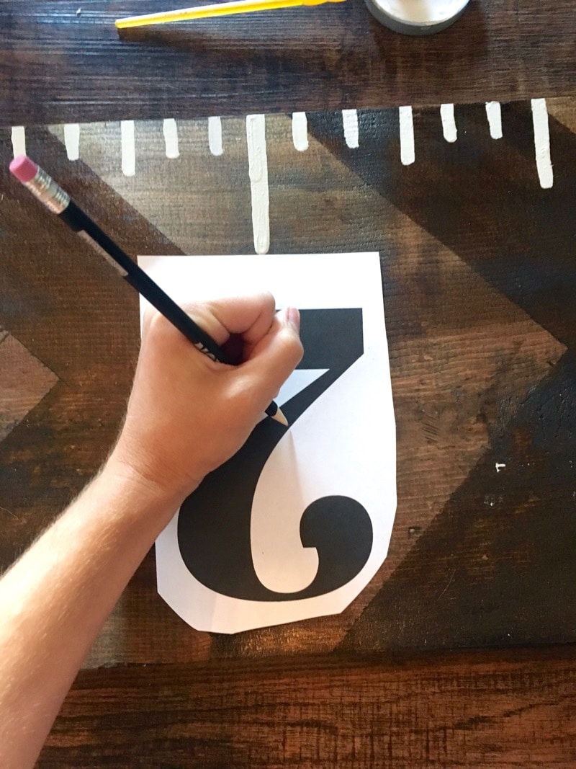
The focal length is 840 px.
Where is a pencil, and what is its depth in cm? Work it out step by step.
Position in the image: (118, 261)
Opposite edges: (14, 159), (286, 424)
Apparent size = sqrt((286 - 14)**2 + (424 - 159)**2) = 380 px
Real size ~ 16.7 cm
Depth = focal length * real size / apparent size = 840 * 16.7 / 380 = 36.9 cm
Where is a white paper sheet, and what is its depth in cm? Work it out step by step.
Position in the image: (292, 466)
Opposite edges: (265, 626), (323, 256)
Apparent size = sqrt((323 - 265)**2 + (626 - 256)**2) = 375 px
Real size ~ 21.5 cm
Depth = focal length * real size / apparent size = 840 * 21.5 / 375 = 48.2 cm
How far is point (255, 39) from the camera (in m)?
0.521
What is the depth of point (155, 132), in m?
0.501
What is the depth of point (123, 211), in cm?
49.3
